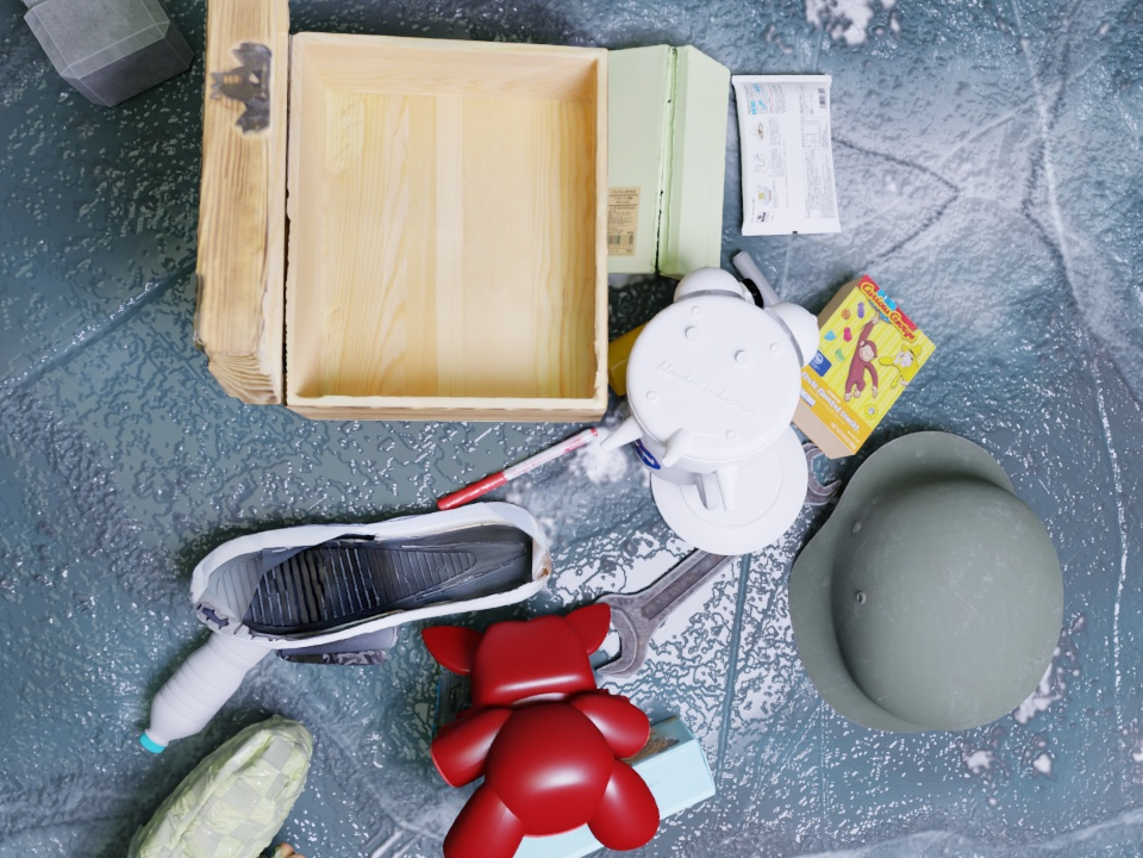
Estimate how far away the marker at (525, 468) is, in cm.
89.6
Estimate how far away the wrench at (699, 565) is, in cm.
93.1
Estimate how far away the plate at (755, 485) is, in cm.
92.4
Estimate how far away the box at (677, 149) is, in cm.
90.9
